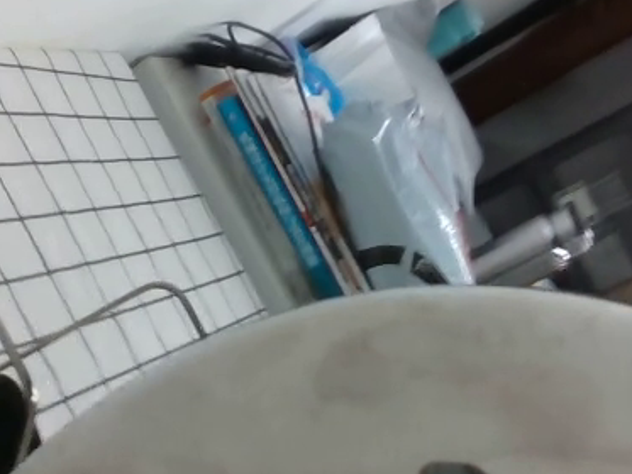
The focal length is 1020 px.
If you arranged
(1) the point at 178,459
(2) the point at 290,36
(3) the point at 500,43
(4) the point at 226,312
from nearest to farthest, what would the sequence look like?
1. (1) the point at 178,459
2. (4) the point at 226,312
3. (2) the point at 290,36
4. (3) the point at 500,43

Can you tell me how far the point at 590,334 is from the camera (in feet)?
0.538

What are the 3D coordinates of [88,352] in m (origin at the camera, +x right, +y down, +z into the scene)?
(-0.140, 0.072, 0.620)

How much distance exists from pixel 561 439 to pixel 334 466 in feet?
0.112

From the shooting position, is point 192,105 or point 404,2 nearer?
point 192,105

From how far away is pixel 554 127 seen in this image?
2.039 metres

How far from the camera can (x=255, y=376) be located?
6.15 inches

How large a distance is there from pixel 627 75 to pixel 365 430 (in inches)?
77.47

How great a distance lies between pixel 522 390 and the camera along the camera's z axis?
15.8cm

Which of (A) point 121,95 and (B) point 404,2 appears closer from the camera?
(A) point 121,95

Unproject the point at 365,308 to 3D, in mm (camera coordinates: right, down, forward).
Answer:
(8, 12, 166)

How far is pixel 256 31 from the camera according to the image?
99.2 centimetres

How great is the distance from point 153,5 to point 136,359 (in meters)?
0.268

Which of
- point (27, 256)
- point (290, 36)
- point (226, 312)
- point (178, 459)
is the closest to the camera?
point (178, 459)

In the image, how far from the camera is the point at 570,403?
0.158 m

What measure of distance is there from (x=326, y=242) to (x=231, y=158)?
114 millimetres

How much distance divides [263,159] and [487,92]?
48.03 inches

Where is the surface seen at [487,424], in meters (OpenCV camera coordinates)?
(0.026, 0.028, 0.156)

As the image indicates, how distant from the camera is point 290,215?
0.898 m

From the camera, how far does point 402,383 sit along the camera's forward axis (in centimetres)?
15.8

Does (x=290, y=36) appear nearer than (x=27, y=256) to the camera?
No

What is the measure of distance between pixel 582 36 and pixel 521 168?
0.262m

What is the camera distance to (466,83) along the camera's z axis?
2.045 metres
